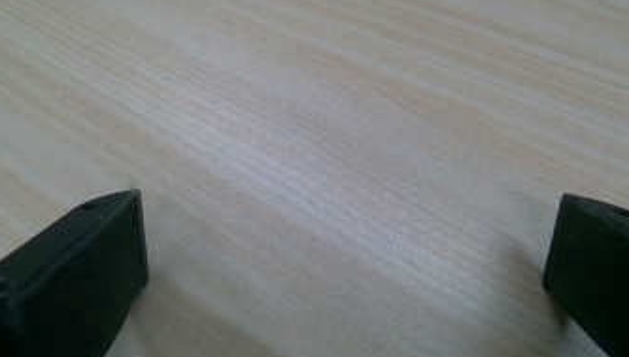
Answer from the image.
So how far away from us is the surface at (624, 310) in this picture?
a. 22 millimetres
b. 47 millimetres
c. 33 millimetres
d. 69 millimetres
d. 69 millimetres
Give an estimate of the distance between the surface at (431, 50) and the surface at (352, 136).
a. 232 millimetres
b. 132 millimetres
c. 75 millimetres
d. 42 millimetres
d. 42 millimetres
what is distance of the surface at (431, 50) to the camera
a. 65 millimetres
b. 133 millimetres
c. 272 millimetres
b. 133 millimetres
Report the depth value at the surface at (131, 23).
a. 135 millimetres
b. 226 millimetres
c. 48 millimetres
d. 81 millimetres
a. 135 millimetres
